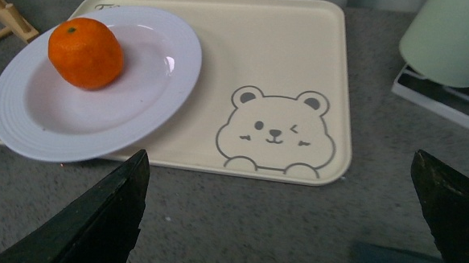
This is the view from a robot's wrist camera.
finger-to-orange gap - 28.9 centimeters.
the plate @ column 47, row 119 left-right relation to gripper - Left.
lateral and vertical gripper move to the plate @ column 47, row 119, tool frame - 21.8 centimeters left / 12.6 centimeters down.
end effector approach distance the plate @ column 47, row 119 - 19.4 centimeters.
